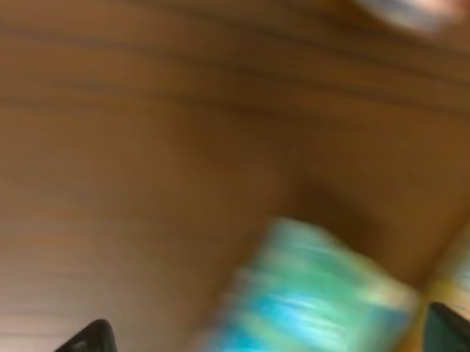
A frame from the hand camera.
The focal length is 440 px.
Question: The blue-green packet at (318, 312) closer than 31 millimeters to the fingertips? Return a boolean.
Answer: false

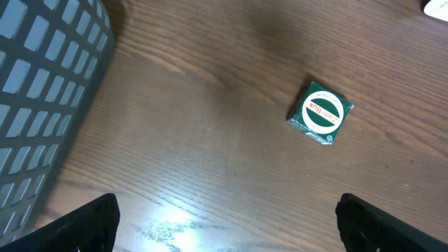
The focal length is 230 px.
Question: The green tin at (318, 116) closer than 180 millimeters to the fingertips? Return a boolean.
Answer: false

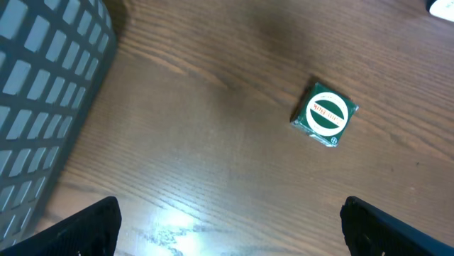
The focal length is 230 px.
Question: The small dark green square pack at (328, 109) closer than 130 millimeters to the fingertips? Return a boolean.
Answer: false

